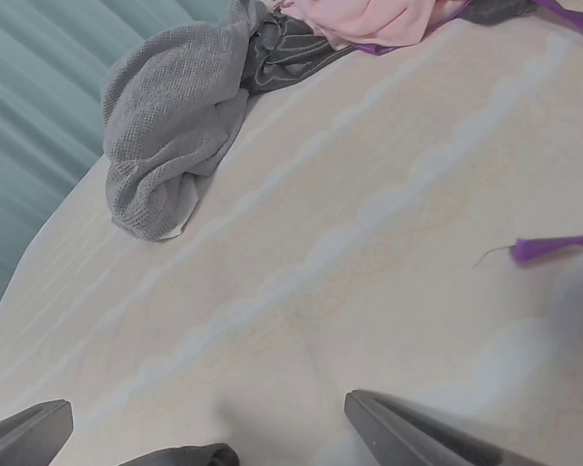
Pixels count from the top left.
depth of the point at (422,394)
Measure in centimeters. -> It's roughly 8.2 cm from the lens.
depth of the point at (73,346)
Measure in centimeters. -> It's roughly 21.2 cm from the lens.
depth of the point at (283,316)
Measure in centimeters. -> It's roughly 12.5 cm from the lens.
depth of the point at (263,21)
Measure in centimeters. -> It's roughly 29.6 cm from the lens.
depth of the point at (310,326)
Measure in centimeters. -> It's roughly 11.6 cm from the lens.
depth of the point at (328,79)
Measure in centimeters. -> It's roughly 23.7 cm from the lens.
